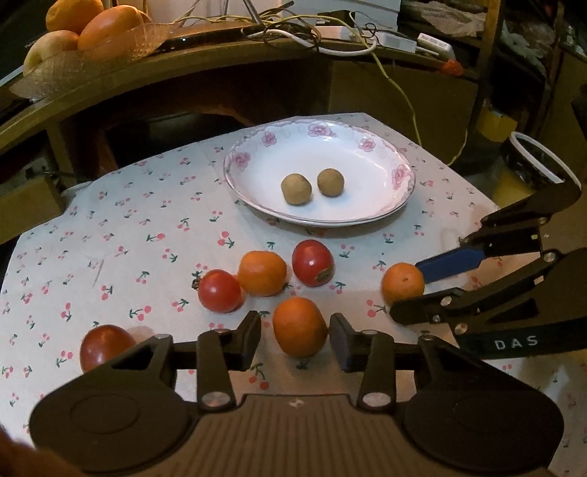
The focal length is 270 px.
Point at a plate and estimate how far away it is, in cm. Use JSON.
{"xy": [398, 172], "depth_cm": 25.7}
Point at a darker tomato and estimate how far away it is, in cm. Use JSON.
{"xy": [105, 344], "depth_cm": 12.2}
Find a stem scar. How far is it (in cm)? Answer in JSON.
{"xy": [324, 273], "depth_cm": 18.8}
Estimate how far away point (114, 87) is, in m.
0.214
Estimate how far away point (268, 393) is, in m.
0.148
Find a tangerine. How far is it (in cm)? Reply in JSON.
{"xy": [299, 327], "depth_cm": 13.9}
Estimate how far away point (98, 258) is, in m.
0.206
